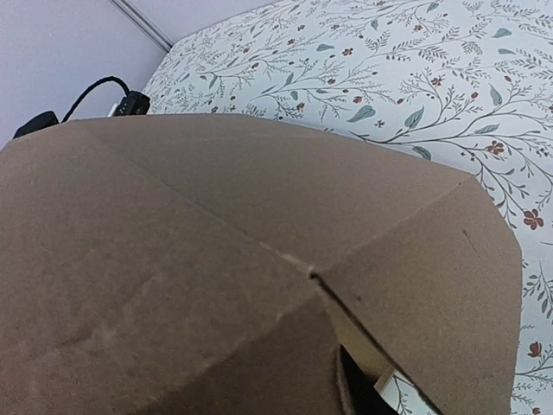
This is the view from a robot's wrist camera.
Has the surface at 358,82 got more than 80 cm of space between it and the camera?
nope

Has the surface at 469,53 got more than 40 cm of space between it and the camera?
nope

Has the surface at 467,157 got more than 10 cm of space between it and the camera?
yep

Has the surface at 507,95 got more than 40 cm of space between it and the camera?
nope

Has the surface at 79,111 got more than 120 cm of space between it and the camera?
nope

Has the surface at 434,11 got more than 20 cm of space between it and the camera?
yep

